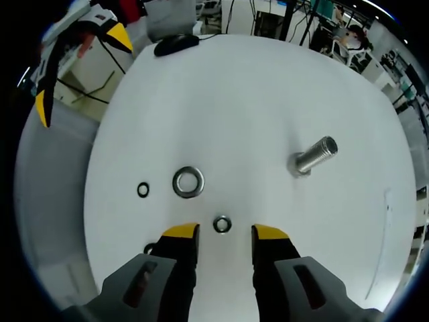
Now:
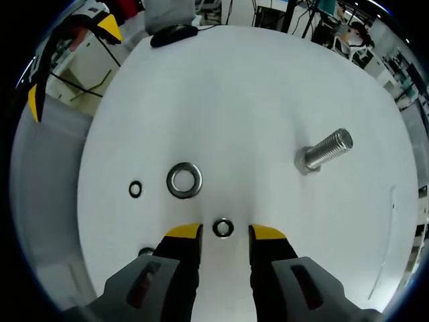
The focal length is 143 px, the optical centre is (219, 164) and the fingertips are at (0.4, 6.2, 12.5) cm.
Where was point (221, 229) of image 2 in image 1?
[220, 225]
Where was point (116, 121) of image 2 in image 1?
[123, 128]
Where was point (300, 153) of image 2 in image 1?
[292, 158]
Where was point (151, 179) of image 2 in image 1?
[157, 180]
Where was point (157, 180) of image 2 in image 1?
[164, 181]
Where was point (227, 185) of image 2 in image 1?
[226, 186]
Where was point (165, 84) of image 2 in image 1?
[169, 93]
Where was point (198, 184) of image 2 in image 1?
[201, 186]
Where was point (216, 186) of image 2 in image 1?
[216, 187]
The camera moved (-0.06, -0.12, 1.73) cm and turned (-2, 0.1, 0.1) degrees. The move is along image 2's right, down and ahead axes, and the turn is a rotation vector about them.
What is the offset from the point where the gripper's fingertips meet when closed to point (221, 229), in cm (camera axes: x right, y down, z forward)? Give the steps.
Match in image 1: (220, 225)
Lens distortion: small
Without the rotation = (220, 225) rotated by (2, -0.1, -0.1) degrees = (220, 219)
Shift in y = 219 - 229 = -10 px
Pixels from centre = 219 - 164 = 55 px
Depth = (focal length * move down - pixels from centre * move ahead) / shift = (143 * (-0.12) - 55 * 1.73) / (-10) = (-17.16 - 95.15) / (-10) = -112.31 / (-10) = 11.2 cm
Right of the camera: about 0.1 cm
Down from the camera: about 5.5 cm
Offset = (right, down, depth) - fingertips = (0.1, 5.5, 11.2) - (0.4, 6.2, 12.5) = (-0.3, -0.7, -1.3) cm
Would closing now pinch that exact spot? yes
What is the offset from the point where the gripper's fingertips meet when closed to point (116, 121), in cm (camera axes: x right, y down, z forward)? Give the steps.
Match in image 1: (123, 128)
Lens distortion: too large to triangulate
Estimated depth: about 15.4 cm
Right of the camera: about -14.4 cm
Down from the camera: about -5.9 cm
Offset = (right, down, depth) - fingertips = (-14.4, -5.9, 15.4) - (0.4, 6.2, 12.5) = (-14.8, -12.1, 2.9) cm
Would closing now pinch that exact spot? no
